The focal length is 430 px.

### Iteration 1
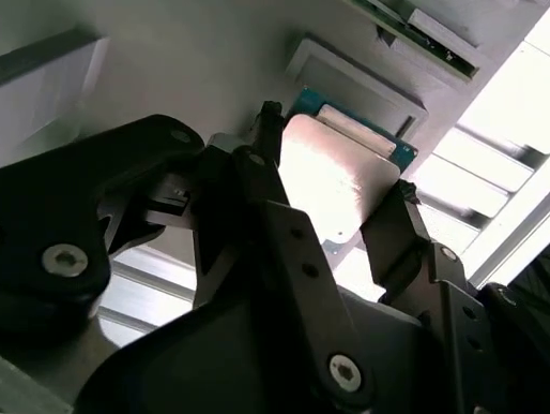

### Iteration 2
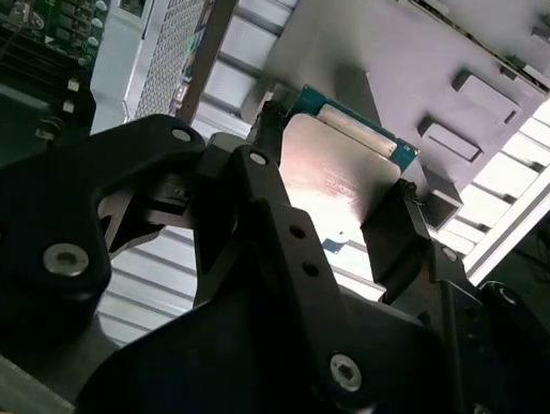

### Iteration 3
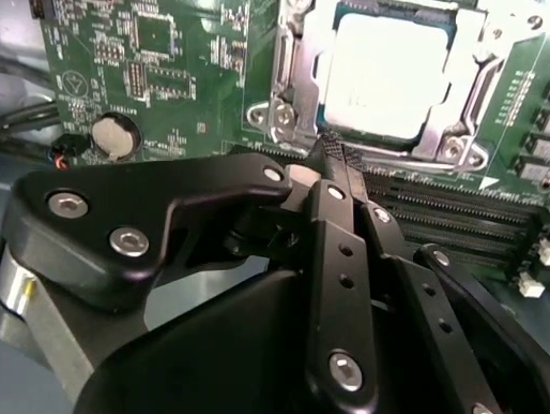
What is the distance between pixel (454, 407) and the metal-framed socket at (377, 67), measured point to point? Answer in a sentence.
Between pixel (454, 407) and the metal-framed socket at (377, 67), the distance is 0.120 meters.
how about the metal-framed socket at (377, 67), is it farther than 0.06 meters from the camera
Yes
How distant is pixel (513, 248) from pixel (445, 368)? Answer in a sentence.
The straight-line distance between pixel (445, 368) and pixel (513, 248) is 0.144 meters.
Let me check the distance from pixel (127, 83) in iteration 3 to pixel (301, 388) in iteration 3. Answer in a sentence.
A string stretched from pixel (127, 83) in iteration 3 to pixel (301, 388) in iteration 3 would measure 0.164 meters.
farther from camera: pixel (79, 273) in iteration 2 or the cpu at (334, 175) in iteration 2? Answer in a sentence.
Comparing the cpu at (334, 175) in iteration 2 and pixel (79, 273) in iteration 2, the more distant object is the cpu at (334, 175) in iteration 2.
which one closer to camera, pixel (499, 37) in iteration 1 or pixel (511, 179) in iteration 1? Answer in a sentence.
For pixel (499, 37) in iteration 1 versus pixel (511, 179) in iteration 1, closer to the camera is pixel (499, 37) in iteration 1.
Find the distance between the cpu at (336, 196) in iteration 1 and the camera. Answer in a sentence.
The camera is separated from the cpu at (336, 196) in iteration 1 by 0.146 meters.
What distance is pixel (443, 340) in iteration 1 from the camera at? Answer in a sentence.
In camera coordinates, pixel (443, 340) in iteration 1 has a depth of 0.081 meters.
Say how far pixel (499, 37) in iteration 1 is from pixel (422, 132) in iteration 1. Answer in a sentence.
In the real scene, pixel (499, 37) in iteration 1 and pixel (422, 132) in iteration 1 are separated by 0.046 meters, point to point.
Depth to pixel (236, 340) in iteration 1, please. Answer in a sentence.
The estimated depth of pixel (236, 340) in iteration 1 from the camera is 0.069 meters.
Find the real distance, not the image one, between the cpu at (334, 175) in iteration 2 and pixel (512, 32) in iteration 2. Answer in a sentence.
Between the cpu at (334, 175) in iteration 2 and pixel (512, 32) in iteration 2, the distance is 0.271 meters.
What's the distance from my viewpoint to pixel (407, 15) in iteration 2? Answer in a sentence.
From the lens, pixel (407, 15) in iteration 2 is about 0.316 meters away.
